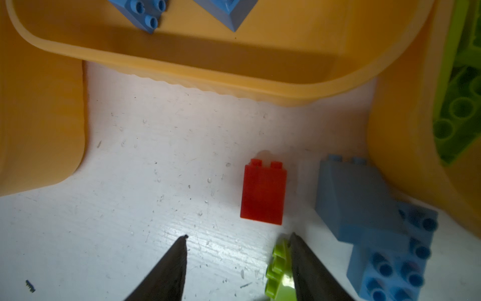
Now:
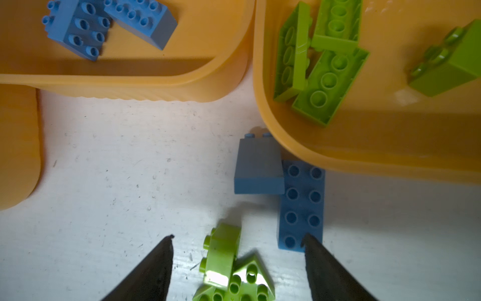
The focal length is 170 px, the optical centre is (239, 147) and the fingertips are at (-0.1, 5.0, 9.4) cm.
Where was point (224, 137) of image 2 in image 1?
[297, 151]
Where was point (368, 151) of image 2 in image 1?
out of view
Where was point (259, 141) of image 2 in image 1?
[350, 169]
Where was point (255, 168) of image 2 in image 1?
[361, 213]
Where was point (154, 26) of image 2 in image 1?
[236, 2]
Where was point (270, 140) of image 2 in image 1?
[366, 171]
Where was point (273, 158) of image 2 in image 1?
[379, 200]
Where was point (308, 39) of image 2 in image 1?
[456, 54]
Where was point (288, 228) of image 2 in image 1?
[379, 281]
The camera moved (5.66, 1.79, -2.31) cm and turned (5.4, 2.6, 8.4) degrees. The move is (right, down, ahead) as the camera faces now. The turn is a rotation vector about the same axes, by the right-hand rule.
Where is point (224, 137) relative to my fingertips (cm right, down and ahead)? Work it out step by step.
Match in image 1: (297, 151)
Lens distortion: small
Corrected for the turn = (297, 151) rotated by (-5.4, -2.6, -8.4) degrees = (290, 159)
Shift in x = 290 - 224 = 66 px
Pixels from centre = 290 - 239 = 51 px
Depth = (focal length * move right - pixels from centre * move ahead) / shift = (170 * 5.66 - 51 * (-2.31)) / 66 = (962.2 - (-117.81)) / 66 = 1080.01 / 66 = 16.4 cm
Right of the camera ~ -1.5 cm
Down from the camera ~ -0.8 cm
Offset = (right, down, depth) - fingertips = (-1.5, -0.8, 16.4) - (-0.1, 5.0, 9.4) = (-1.4, -5.8, 7.0) cm
Between the fingers? no
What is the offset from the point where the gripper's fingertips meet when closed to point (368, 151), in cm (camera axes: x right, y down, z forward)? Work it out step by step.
Match in image 1: out of view, so can't triangulate
Depth ~ 13.8 cm
Right of the camera = (x - centre x) * depth / focal length = (368 - 239) * 13.8 / 170 = 10.5 cm
Down from the camera = (y - centre y) * depth / focal length = (151 - 147) * 13.8 / 170 = 0.3 cm
Offset = (right, down, depth) - fingertips = (10.5, 0.3, 13.8) - (-0.1, 5.0, 9.4) = (10.6, -4.7, 4.4) cm
Between the fingers? no
